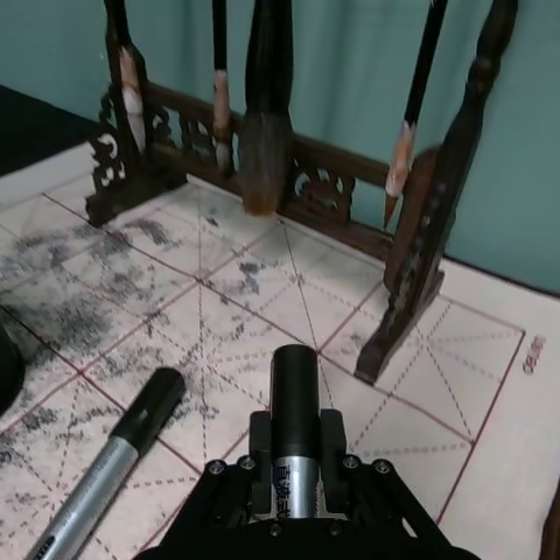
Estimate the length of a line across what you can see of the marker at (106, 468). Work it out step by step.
Real span: about 1.7 cm
Endpoints: (94, 460), (124, 480)
Span in pixels = sqrt((124 - 94)^2 + (480 - 460)^2) = 36 px
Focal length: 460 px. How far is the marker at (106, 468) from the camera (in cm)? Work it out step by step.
Distance = focal length * real span / span in pixels = 460 * 1.7 / 36 = 21.7 cm
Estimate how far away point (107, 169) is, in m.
0.39
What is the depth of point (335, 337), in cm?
29.2
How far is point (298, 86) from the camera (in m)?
0.37
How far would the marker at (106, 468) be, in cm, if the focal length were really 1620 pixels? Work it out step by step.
Distance = focal length * real span / span in pixels = 1620 * 1.7 / 36 = 76.5 cm
